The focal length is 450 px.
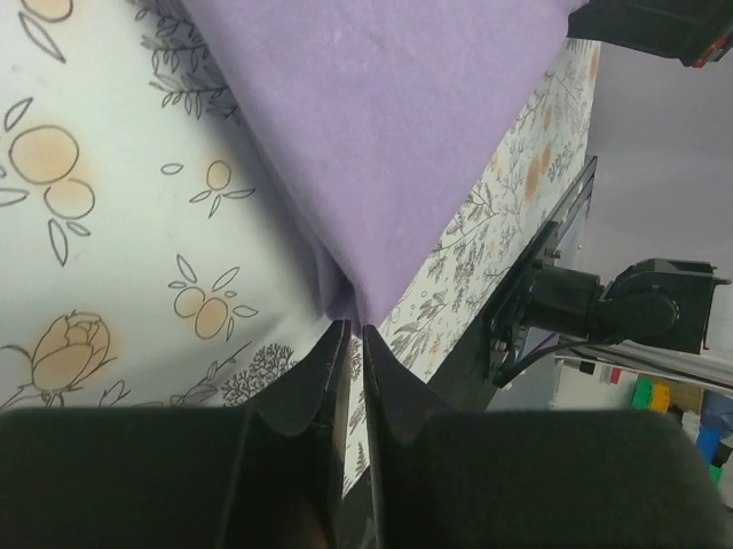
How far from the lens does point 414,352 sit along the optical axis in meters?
0.262

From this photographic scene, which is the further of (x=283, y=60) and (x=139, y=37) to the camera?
(x=283, y=60)

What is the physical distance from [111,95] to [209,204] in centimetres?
3.6

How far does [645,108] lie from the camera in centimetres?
54.5

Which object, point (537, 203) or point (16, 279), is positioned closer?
point (16, 279)

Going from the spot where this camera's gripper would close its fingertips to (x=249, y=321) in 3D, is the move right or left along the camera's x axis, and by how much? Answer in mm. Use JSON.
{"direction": "left", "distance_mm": 34}

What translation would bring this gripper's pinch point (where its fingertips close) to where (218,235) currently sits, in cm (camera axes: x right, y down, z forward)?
(-3.9, -3.1, -2.0)

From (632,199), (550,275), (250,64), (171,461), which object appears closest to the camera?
(171,461)

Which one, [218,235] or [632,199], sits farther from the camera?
[632,199]

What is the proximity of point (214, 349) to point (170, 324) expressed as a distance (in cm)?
1.9

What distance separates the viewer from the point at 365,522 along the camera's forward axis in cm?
25.9

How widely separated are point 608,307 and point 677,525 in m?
0.391

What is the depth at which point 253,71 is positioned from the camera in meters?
0.117

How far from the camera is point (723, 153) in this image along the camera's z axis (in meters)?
0.529

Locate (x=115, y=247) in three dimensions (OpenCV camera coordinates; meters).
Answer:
(-0.057, -0.007, 0.105)

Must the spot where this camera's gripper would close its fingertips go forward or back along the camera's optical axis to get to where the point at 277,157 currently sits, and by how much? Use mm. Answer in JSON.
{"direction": "back", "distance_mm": 21}

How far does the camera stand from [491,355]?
1.270ft

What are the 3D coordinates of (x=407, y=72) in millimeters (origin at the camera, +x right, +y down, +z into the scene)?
(19, -80, 174)

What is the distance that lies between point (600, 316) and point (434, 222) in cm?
25.8

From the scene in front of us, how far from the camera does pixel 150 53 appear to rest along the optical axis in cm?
10.2

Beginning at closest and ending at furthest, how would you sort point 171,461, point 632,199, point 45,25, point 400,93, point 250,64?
1. point 171,461
2. point 45,25
3. point 250,64
4. point 400,93
5. point 632,199

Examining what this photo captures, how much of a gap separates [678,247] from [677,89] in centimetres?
21.2

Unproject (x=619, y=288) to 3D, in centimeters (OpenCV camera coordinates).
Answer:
(21.7, 0.8, 37.0)

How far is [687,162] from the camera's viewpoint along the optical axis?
554mm

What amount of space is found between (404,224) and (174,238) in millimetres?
90

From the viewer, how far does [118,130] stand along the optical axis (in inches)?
3.94

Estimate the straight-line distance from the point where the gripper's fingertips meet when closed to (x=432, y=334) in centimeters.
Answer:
14.0
